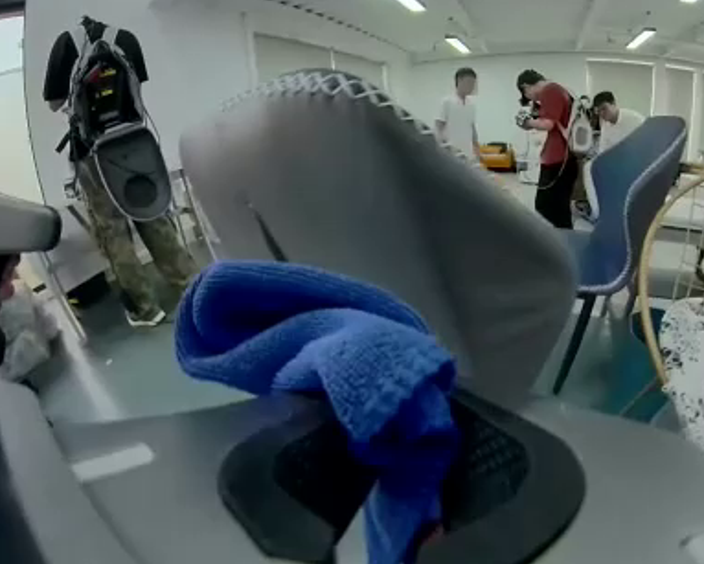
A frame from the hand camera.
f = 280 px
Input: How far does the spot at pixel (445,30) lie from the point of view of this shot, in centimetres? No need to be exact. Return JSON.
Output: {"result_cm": 350}
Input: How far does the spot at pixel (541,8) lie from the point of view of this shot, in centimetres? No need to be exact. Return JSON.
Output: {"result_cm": 214}
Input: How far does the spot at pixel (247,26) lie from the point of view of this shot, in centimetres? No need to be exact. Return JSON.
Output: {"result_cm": 249}
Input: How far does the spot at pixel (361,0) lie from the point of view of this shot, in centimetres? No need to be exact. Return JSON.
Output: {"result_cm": 260}
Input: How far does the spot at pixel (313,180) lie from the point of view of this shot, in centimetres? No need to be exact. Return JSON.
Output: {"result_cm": 16}
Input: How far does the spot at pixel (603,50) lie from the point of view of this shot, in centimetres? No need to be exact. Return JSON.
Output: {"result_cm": 272}
